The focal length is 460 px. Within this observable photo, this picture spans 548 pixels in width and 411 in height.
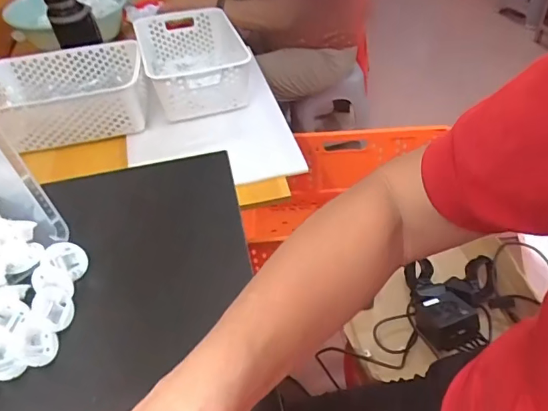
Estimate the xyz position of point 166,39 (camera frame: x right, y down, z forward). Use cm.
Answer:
(-25.4, -39.7, 112.6)

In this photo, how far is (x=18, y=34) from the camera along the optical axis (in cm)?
127.2

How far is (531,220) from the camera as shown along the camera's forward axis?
0.239 m

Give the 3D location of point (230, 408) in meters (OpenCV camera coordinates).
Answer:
(-0.018, 0.086, 0.199)

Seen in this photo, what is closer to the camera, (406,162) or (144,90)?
(406,162)

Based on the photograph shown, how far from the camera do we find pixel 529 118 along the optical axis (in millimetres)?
223

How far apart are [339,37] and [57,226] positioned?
1168 millimetres

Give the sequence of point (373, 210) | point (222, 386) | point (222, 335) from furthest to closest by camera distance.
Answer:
point (373, 210) > point (222, 335) > point (222, 386)

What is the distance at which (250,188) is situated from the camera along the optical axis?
82.0 cm

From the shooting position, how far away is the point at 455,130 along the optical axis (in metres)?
0.265

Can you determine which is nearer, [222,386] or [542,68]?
[222,386]

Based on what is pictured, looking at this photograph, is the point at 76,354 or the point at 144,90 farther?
the point at 144,90

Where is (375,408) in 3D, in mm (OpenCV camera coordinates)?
(108, 215, 479)

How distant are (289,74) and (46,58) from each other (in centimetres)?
63.8

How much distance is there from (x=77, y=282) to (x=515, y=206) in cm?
33.3

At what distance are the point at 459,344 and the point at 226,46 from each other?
880 mm

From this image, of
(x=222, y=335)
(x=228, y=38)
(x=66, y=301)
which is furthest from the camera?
(x=228, y=38)

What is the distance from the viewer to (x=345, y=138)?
4.272 feet

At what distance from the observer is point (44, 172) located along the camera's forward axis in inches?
35.96

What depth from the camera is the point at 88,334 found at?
370 mm

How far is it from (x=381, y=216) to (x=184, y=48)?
3.197 feet

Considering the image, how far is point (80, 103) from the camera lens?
0.902 m

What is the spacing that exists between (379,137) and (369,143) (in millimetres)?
32
